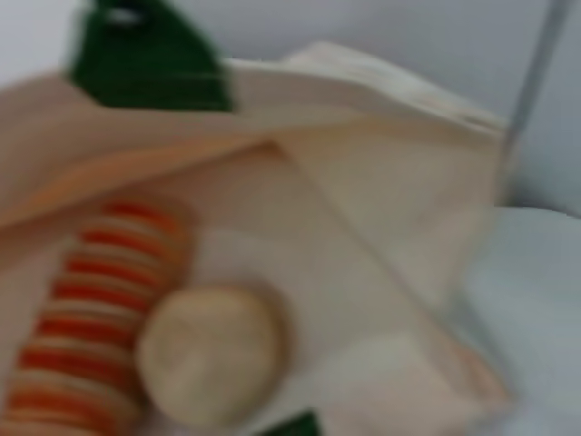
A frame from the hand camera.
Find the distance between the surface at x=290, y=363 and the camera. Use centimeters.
Maybe 27.5 cm.

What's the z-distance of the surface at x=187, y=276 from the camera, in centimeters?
Somewhere near 30.7 cm.

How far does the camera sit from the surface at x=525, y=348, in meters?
About 0.264 m.

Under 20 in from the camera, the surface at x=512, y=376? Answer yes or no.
yes

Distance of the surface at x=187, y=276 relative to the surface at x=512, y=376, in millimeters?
That's roughly 173 mm.

